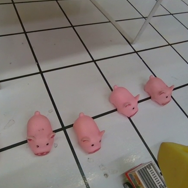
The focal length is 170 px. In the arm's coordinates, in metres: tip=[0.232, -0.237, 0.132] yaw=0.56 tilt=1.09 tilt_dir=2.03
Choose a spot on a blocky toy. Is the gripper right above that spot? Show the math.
Blocky toy: at (146, 177)
Going straight down, the gripper lands at: (52, 180)
Gap right in the picture ~ 0.095 m
Gap up in the picture ~ 0.001 m
Picture right, in the arm's axes = (cos(yaw), sin(yaw)) = (cos(0.56), sin(0.56)) = (0.847, 0.531)
Picture up, in the arm's axes = (-sin(yaw), cos(yaw)) = (-0.531, 0.847)
Move = gap right * picture right + gap up * picture up = 0.095 * (0.847, 0.531) + 0.001 * (-0.531, 0.847) = (0.080, 0.051) m
Target = tip + move = (0.232, -0.237) + (0.080, 0.051) = (0.312, -0.186) m
Length of the move = sqrt(0.080**2 + 0.051**2) = 0.095 m
Lined up (within 0.02 m)? 0.095 >= 0.02, so no
